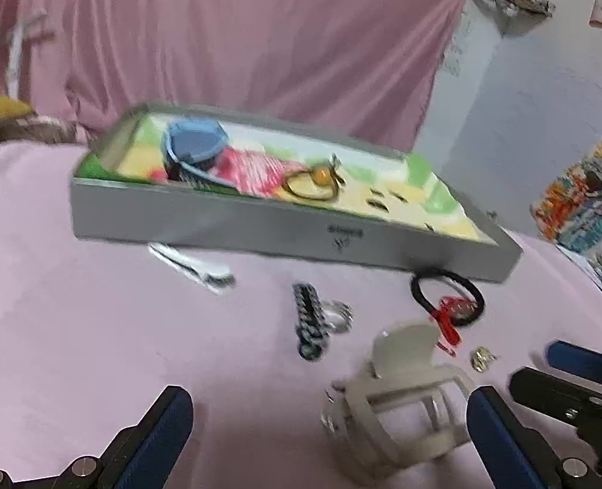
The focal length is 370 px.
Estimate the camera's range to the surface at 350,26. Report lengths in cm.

108.0 cm

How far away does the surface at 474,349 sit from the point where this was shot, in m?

0.204 m

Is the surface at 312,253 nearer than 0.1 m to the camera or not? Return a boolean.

False

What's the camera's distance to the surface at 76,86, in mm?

1004 mm

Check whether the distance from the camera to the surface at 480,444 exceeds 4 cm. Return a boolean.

True

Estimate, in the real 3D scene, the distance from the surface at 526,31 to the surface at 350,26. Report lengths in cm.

70.4 cm

